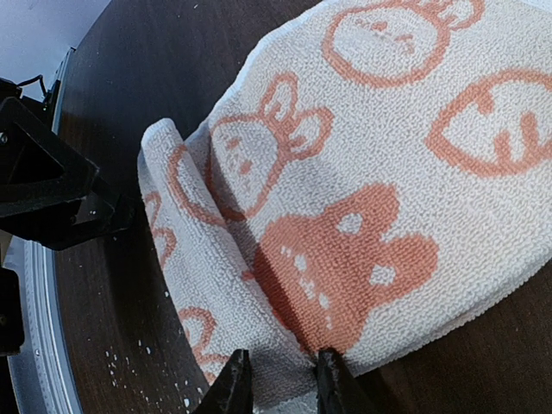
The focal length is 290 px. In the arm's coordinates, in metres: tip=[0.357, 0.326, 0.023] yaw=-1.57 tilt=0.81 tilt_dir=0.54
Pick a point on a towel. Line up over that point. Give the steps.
Towel: at (355, 203)
Spot straight below the gripper: (284, 361)
Offset right in the image ≈ 0.028 m
Offset up in the image ≈ 0.052 m
Image right, in the arm's axes = (cos(yaw), sin(yaw)) = (cos(-1.57), sin(-1.57)) = (0.001, -1.000)
Image up, in the arm's axes = (-sin(yaw), cos(yaw)) = (1.000, 0.001)
Move = offset right * image right + offset up * image up = 0.028 * (0.001, -1.000) + 0.052 * (1.000, 0.001) = (0.052, -0.028) m
Goal = tip + move = (0.357, 0.326) + (0.052, -0.028) = (0.409, 0.298) m
Length of the move = sqrt(0.052^2 + (-0.028)^2) = 0.059 m
Lined up to begin with (within 0.02 m)? 0.059 >= 0.02, so no
